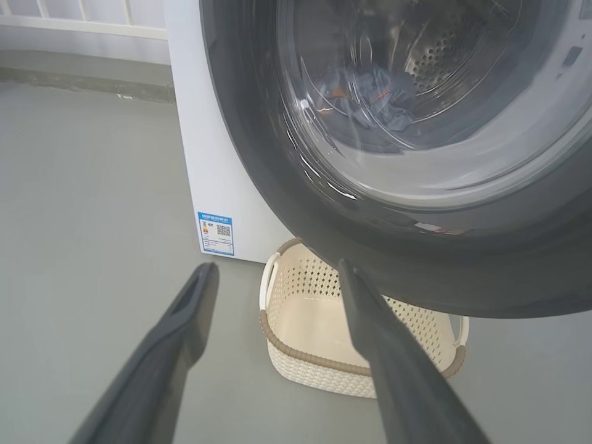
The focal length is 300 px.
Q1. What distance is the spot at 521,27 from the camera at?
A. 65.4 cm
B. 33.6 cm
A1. B

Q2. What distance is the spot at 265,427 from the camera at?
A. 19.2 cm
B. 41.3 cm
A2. B

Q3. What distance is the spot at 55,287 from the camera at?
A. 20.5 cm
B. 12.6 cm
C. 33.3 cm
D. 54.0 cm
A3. D

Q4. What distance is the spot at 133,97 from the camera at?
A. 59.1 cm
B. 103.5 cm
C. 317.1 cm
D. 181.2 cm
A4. B

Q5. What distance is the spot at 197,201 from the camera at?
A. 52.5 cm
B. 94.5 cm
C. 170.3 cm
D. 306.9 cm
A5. A

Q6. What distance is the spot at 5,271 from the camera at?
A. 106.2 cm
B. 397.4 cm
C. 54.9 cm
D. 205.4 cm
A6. C

